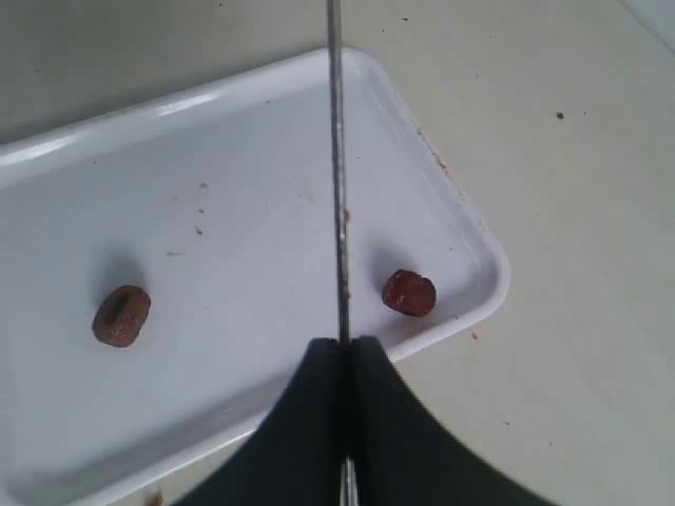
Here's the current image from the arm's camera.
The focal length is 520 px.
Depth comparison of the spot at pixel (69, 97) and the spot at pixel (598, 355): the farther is the spot at pixel (69, 97).
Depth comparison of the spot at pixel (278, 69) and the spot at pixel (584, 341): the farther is the spot at pixel (278, 69).
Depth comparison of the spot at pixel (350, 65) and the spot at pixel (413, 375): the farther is the spot at pixel (350, 65).
